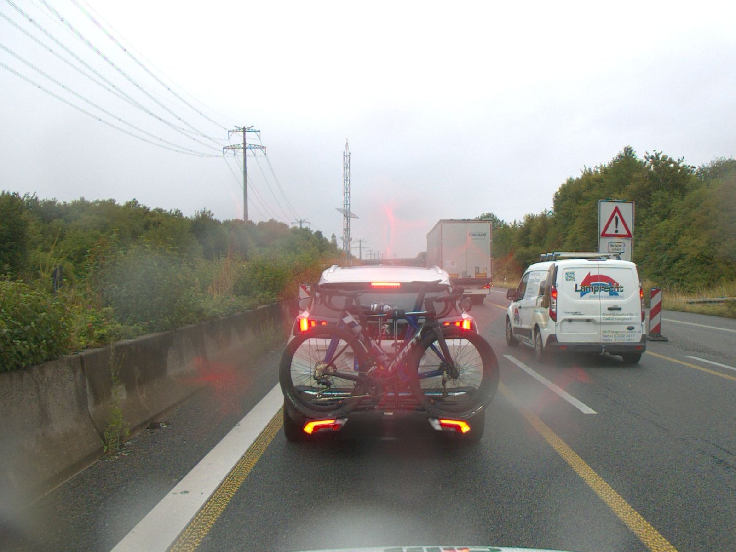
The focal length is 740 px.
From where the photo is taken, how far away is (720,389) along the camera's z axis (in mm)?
9725

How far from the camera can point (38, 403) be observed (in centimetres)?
546

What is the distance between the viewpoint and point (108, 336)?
6.94 metres

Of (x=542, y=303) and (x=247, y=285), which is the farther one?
(x=247, y=285)

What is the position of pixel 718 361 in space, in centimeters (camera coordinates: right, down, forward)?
(623, 145, 1294)

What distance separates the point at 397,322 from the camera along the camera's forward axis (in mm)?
5985

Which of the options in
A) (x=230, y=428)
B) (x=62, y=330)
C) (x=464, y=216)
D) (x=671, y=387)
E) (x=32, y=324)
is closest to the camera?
(x=32, y=324)

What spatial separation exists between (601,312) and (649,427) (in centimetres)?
475

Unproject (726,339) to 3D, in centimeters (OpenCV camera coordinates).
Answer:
(852, 144, 1728)

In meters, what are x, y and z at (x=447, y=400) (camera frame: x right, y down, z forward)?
(0.65, 0.97, 6.06)

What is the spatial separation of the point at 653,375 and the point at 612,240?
1364 cm

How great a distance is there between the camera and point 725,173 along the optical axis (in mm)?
50434

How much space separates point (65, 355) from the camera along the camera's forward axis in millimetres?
5994

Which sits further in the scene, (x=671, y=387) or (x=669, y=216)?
(x=669, y=216)

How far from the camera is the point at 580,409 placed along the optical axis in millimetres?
8369

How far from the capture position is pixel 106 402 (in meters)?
6.66

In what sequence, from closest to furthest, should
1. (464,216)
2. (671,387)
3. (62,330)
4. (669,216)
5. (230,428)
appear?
(62,330), (230,428), (671,387), (464,216), (669,216)

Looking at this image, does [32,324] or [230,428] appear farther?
[230,428]

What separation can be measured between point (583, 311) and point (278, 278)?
835 centimetres

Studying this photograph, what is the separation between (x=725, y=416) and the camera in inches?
312

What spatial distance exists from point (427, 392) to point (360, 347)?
0.72 meters

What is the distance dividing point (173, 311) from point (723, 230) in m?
36.9

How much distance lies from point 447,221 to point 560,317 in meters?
24.2
